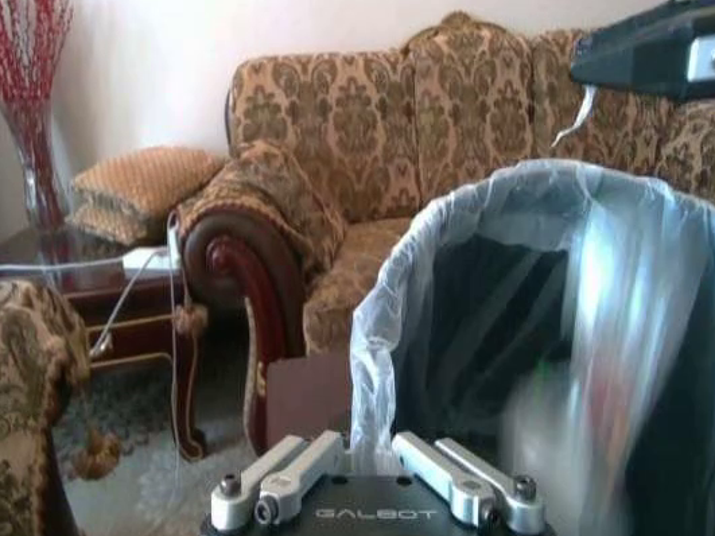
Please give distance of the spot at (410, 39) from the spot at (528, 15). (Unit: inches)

Around 25.4 inches.

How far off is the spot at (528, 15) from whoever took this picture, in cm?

222.4 centimeters from the camera.

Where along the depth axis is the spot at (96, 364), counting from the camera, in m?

About 1.292 meters from the camera.

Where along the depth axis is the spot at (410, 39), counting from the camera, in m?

That's 2.060 meters.

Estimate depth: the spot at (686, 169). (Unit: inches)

Roughly 75.8 inches from the viewpoint.

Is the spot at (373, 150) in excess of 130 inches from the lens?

nope

